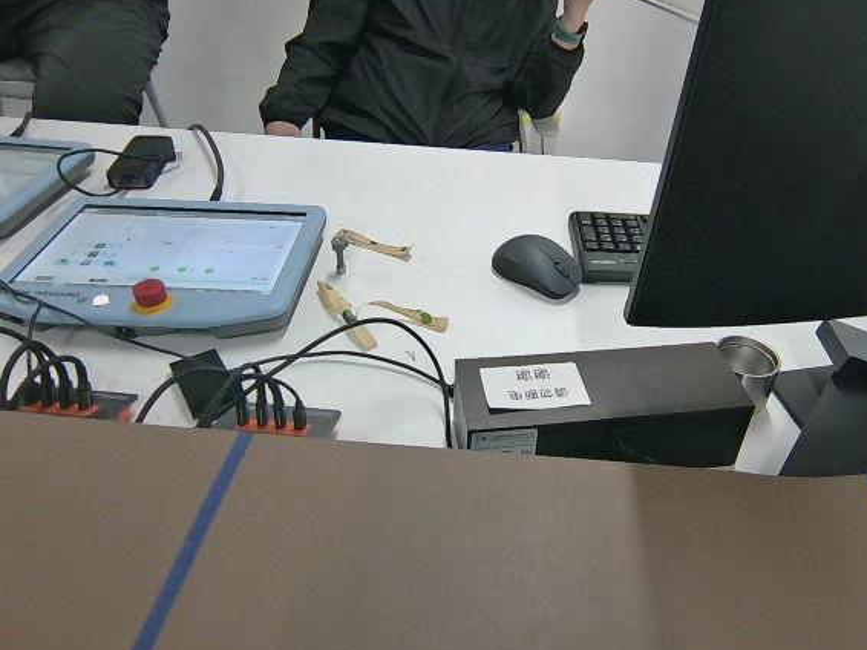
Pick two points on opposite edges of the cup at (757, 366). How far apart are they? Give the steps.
Real size: about 5.6 cm
Edges: (738, 336), (771, 389)
Size in the image = sqrt((771 - 738)^2 + (389 - 336)^2) = 62 px
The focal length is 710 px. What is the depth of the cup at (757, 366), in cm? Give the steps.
Distance from the camera = focal length * real size / size in the image = 710 * 5.6 / 62 = 64.1 cm
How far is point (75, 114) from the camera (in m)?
1.13
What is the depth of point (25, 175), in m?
0.88
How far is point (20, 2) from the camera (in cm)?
125.9
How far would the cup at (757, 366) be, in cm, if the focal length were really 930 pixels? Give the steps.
Distance from the camera = focal length * real size / size in the image = 930 * 5.6 / 62 = 84.0 cm
